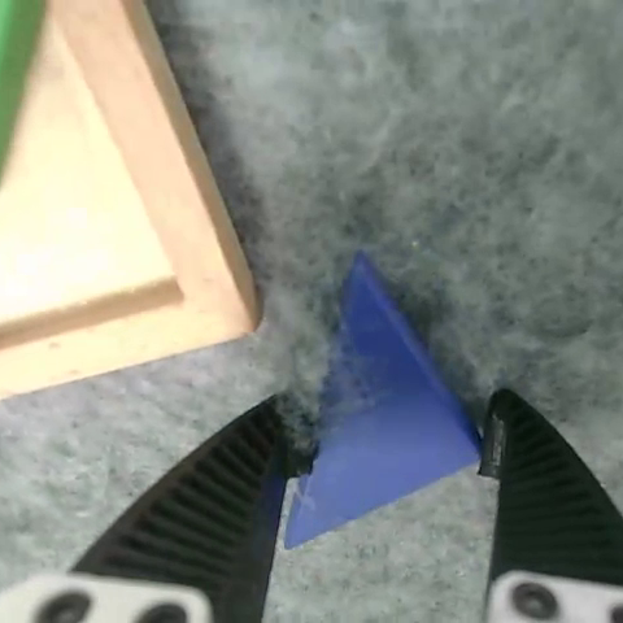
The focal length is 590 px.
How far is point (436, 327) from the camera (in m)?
0.111
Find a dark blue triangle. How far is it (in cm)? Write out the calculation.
Position in the image: (378, 391)
Endpoints: (326, 401), (479, 439)
Size in the image = sqrt((479 - 326)^2 + (439 - 401)^2) = 158 px
True size ≈ 3.1 cm
Distance from the camera = focal length * true size / size in the image = 590 * 3.1 / 158 = 11.6 cm
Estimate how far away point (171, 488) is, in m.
0.092
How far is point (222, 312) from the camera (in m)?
0.102
